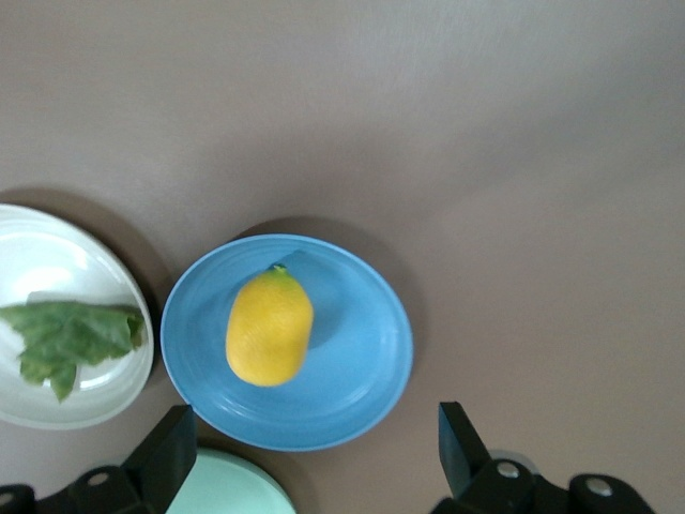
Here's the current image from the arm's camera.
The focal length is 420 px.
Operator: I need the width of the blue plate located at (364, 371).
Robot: 20 centimetres.
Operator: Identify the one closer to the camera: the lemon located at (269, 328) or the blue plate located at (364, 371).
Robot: The lemon.
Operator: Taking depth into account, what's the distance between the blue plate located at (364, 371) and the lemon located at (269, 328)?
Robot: 11 centimetres.
